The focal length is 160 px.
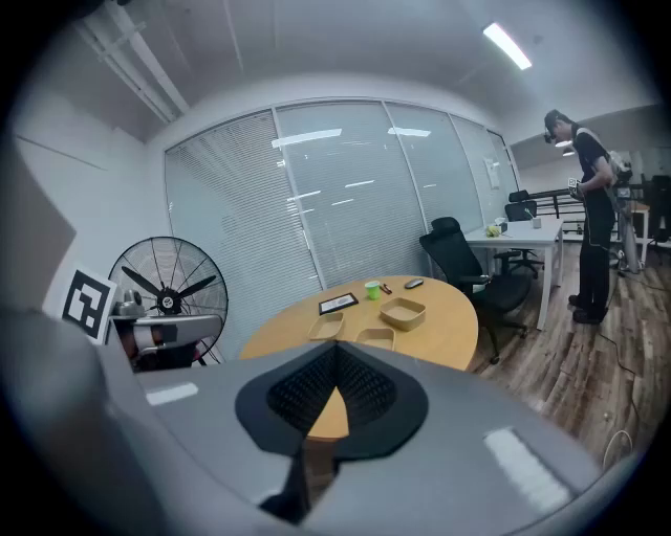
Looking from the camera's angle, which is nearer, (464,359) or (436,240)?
(464,359)

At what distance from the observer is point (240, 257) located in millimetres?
1079

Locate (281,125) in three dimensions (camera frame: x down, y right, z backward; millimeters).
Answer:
(-1181, -472, -1031)

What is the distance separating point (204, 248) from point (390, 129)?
1.988 metres

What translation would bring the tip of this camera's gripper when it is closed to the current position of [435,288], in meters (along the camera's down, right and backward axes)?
(0.056, 0.463, -0.559)

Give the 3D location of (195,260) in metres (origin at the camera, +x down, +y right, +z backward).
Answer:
(-0.033, -0.935, -0.836)

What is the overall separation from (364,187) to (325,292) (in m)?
0.913

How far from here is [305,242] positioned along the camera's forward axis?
3.891 feet

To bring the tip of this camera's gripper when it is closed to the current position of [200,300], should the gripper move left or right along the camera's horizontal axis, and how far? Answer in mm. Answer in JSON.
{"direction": "left", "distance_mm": 875}

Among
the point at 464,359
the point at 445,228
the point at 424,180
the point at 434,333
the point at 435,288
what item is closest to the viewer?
the point at 464,359

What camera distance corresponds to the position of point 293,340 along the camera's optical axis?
58.8 centimetres

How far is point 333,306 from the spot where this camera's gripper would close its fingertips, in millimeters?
715

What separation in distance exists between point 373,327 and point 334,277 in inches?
29.60

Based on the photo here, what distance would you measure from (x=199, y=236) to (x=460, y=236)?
7.396ft

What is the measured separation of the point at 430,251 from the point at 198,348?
1.902 metres

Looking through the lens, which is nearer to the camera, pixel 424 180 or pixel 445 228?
pixel 445 228

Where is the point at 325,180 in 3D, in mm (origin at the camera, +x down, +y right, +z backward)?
(-676, -96, -1172)

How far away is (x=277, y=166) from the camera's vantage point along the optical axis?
42.44 inches

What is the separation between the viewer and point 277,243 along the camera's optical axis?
3.731 feet

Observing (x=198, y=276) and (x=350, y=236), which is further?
(x=350, y=236)

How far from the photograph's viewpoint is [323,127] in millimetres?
1113

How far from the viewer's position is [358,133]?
1.182m

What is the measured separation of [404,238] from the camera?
1.377 m

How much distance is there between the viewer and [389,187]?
4.247ft

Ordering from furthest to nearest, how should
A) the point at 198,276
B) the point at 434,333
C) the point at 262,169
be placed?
1. the point at 262,169
2. the point at 198,276
3. the point at 434,333

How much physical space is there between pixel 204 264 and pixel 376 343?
111.2cm

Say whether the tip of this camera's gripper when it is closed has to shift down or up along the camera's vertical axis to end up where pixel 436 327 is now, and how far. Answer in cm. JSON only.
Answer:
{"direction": "down", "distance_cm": 13.9}
